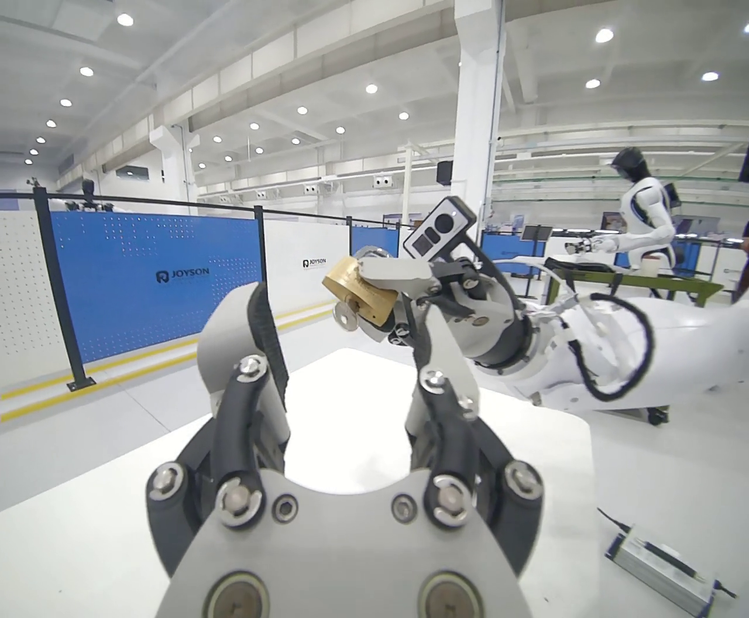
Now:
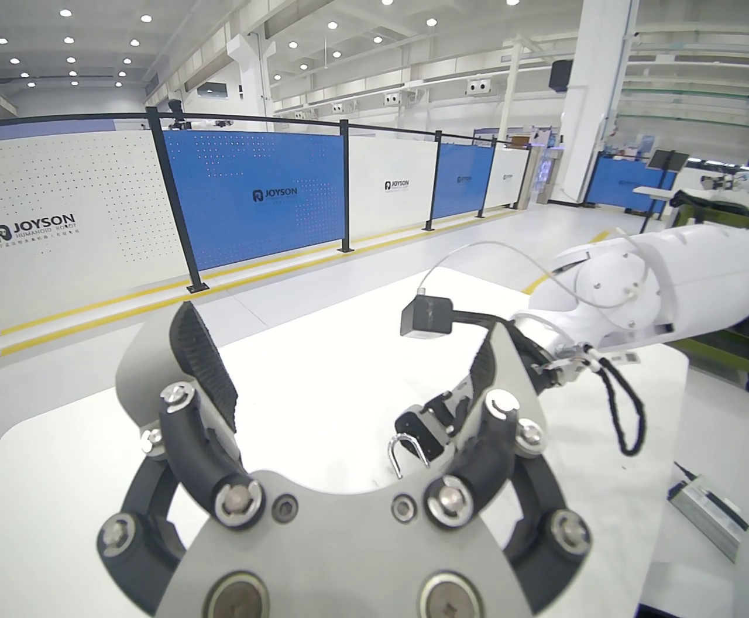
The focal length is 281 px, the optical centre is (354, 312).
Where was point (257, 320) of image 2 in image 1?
[152, 420]
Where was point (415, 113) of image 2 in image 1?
[332, 202]
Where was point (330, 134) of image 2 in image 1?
[244, 218]
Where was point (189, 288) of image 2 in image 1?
[70, 385]
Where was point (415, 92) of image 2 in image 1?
[330, 185]
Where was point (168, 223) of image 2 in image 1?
[49, 310]
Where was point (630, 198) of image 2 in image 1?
[512, 266]
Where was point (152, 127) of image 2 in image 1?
[38, 208]
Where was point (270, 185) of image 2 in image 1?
[178, 266]
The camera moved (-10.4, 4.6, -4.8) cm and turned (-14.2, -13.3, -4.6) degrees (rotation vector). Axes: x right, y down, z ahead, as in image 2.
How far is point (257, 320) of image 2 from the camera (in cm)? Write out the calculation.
Same point in image 1: (152, 420)
Lens distortion: too large to triangulate
Estimated depth: about 168.6 cm
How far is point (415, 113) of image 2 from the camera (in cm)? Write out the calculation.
Same point in image 1: (332, 202)
Lens distortion: small
Corrected for the turn = (332, 202) rotated by (14.2, 13.3, 4.6) degrees = (413, 110)
Shift in y = 110 - 113 = -3 px, too small to triangulate
Estimated depth: about 612.6 cm
